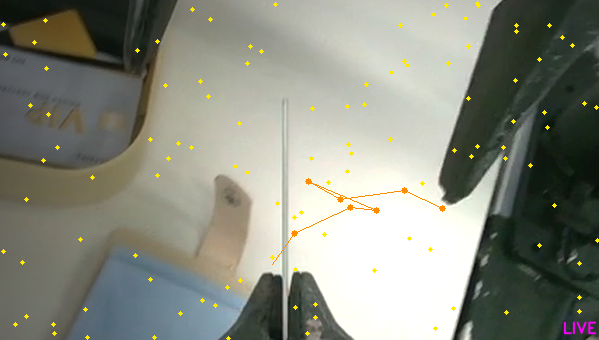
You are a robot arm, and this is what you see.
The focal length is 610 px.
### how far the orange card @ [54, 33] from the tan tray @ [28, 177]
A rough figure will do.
Best guess: 9cm.

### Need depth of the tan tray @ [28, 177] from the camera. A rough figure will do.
27cm from the camera.

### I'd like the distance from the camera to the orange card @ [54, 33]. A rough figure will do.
Looks like 32cm.

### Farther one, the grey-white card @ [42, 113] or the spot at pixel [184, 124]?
Looks like the spot at pixel [184, 124].

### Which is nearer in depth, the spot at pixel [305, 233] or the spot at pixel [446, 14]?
Going with the spot at pixel [305, 233].

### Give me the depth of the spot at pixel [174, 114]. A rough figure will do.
Roughly 34cm.

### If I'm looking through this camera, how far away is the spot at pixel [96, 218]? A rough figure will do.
Its depth is about 30cm.

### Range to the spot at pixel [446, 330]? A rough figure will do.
The spot at pixel [446, 330] sits about 33cm away.

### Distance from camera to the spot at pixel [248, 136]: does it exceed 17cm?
yes

